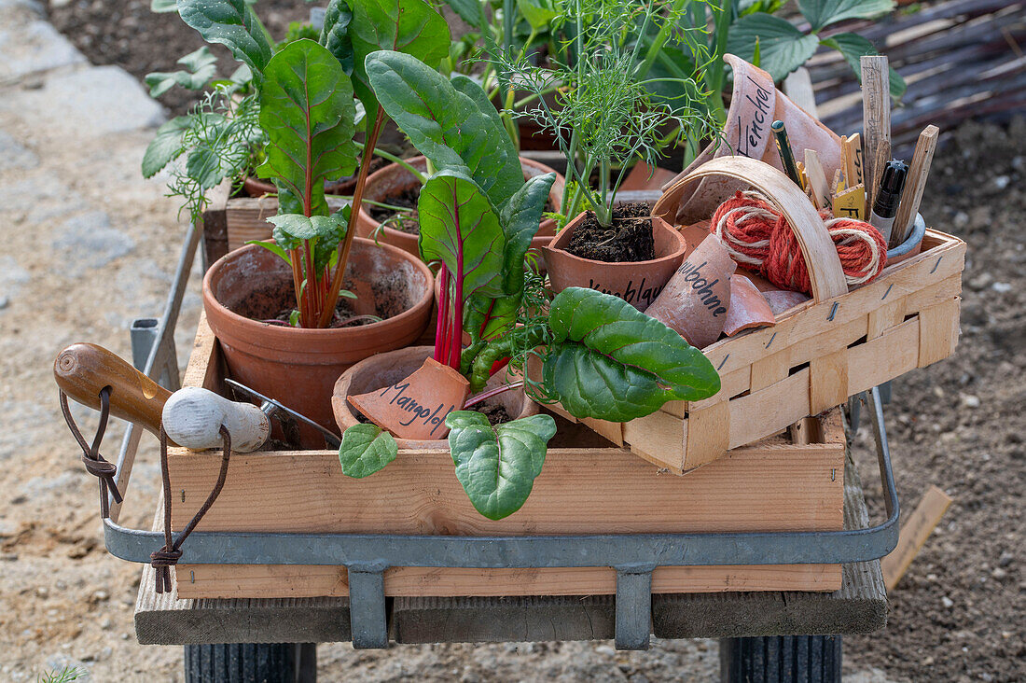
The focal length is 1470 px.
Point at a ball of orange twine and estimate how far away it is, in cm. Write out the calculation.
Pixel: (782, 246)
Edges: (710, 226), (884, 261)
Size in pixels = √((884 - 710)² + (261 - 226)²) = 177 px
True size ≈ 10.8 cm
Distance from the camera = focal length × true size / size in pixels = 1470 × 10.8 / 177 = 89.7 cm
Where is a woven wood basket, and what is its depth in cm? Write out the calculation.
Pixel: (804, 338)
Edges: (632, 449), (958, 240)
Size in pixels = √((958 - 632)² + (449 - 240)²) = 387 px
True size ≈ 22.9 cm
Distance from the camera = focal length × true size / size in pixels = 1470 × 22.9 / 387 = 87.0 cm
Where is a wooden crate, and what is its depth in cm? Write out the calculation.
Pixel: (547, 509)
Edges: (173, 509), (840, 509)
Size in pixels = 840 - 173 = 667 px
True size ≈ 39.8 cm
Distance from the camera = focal length × true size / size in pixels = 1470 × 39.8 / 667 = 87.7 cm
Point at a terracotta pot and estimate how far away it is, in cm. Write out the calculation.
Pixel: (310, 349)
Edges: (217, 337), (431, 302)
Size in pixels = √((431 - 217)² + (337 - 302)²) = 217 px
True size ≈ 14.6 cm
Distance from the camera = focal length × true size / size in pixels = 1470 × 14.6 / 217 = 98.9 cm
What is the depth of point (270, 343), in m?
0.960
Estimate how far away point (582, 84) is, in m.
0.898
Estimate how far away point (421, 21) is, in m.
0.915
